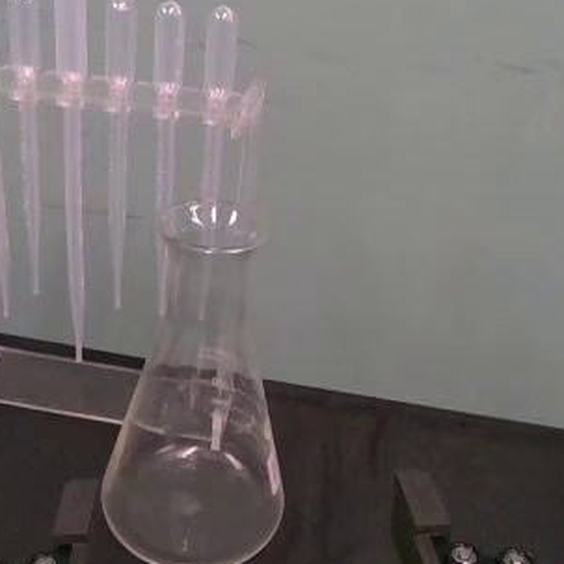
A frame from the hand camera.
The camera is 27.3 cm above the table.
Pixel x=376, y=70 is 13.7 cm above the table.
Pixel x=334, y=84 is 12.2 cm above the table.
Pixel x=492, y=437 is 0.0 cm above the table.
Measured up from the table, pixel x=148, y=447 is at 5.5 cm.
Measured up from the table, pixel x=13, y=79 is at 17.9 cm.
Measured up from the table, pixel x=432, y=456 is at 0.0 cm.
